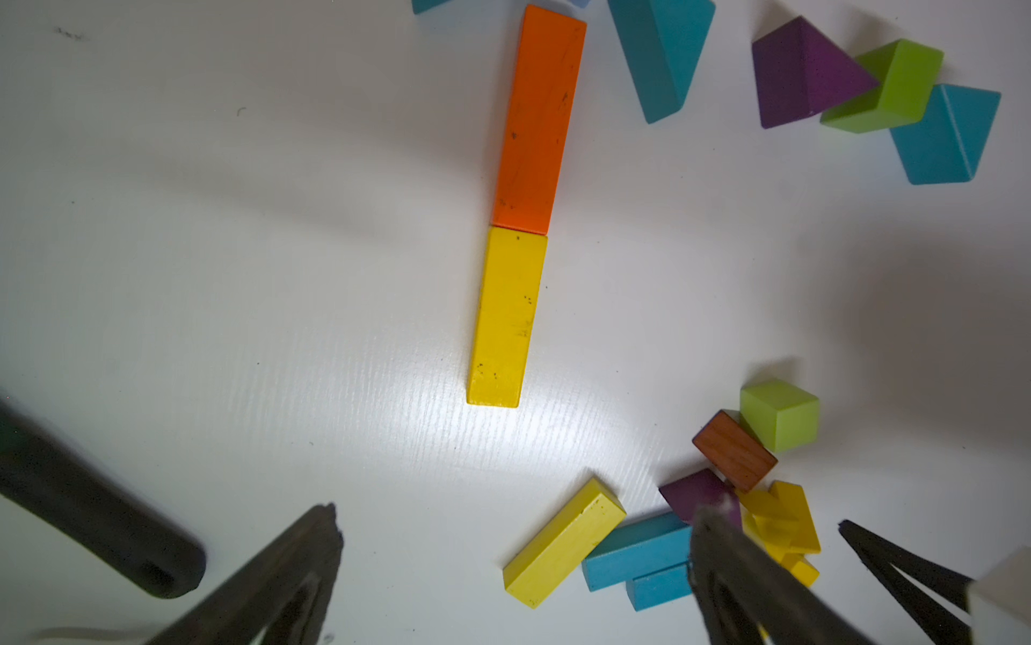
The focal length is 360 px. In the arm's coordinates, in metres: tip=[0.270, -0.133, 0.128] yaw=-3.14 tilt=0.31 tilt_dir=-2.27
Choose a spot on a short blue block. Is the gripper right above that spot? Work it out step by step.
Short blue block: pixel (660, 28)
Where the gripper would land: (475, 376)
Gap right in the image ≈ 0.080 m
Gap up in the image ≈ 0.149 m
Image right, in the arm's axes = (cos(yaw), sin(yaw)) = (cos(-3.14), sin(-3.14)) = (-1.000, -0.002)
Image up, in the arm's axes = (-sin(yaw), cos(yaw)) = (0.002, -1.000)
Move = gap right × image right + gap up × image up = 0.080 × (-1.000, -0.002) + 0.149 × (0.002, -1.000) = (-0.080, -0.149) m
Target = tip + move = (0.270, -0.133) + (-0.080, -0.149) = (0.190, -0.282) m
Distance to move = √((-0.080)² + (-0.149)²) = 0.169 m
Lined up (within 0.02 m)? 0.169 ≥ 0.02, so no
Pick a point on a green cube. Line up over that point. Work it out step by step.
Green cube: pixel (904, 63)
Where the gripper would land: (475, 376)
Gap right in the image ≈ 0.209 m
Gap up in the image ≈ 0.145 m
Image right, in the arm's axes = (cos(yaw), sin(yaw)) = (cos(-3.14), sin(-3.14)) = (-1.000, -0.002)
Image up, in the arm's axes = (-sin(yaw), cos(yaw)) = (0.002, -1.000)
Move = gap right × image right + gap up × image up = 0.209 × (-1.000, -0.002) + 0.145 × (0.002, -1.000) = (-0.209, -0.145) m
Target = tip + move = (0.270, -0.133) + (-0.209, -0.145) = (0.061, -0.278) m
Distance to move = √((-0.209)² + (-0.145)²) = 0.254 m
Lined up before the move (within 0.02 m)? 0.254 ≥ 0.02, so no
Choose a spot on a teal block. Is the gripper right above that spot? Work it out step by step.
Teal block: pixel (939, 146)
Where the gripper would land: (475, 376)
Gap right in the image ≈ 0.258 m
Gap up in the image ≈ 0.114 m
Image right, in the arm's axes = (cos(yaw), sin(yaw)) = (cos(-3.14), sin(-3.14)) = (-1.000, -0.002)
Image up, in the arm's axes = (-sin(yaw), cos(yaw)) = (0.002, -1.000)
Move = gap right × image right + gap up × image up = 0.258 × (-1.000, -0.002) + 0.114 × (0.002, -1.000) = (-0.258, -0.115) m
Target = tip + move = (0.270, -0.133) + (-0.258, -0.115) = (0.012, -0.248) m
Distance to move = √((-0.258)² + (-0.115)²) = 0.282 m
Lined up (within 0.02 m)? 0.282 ≥ 0.02, so no
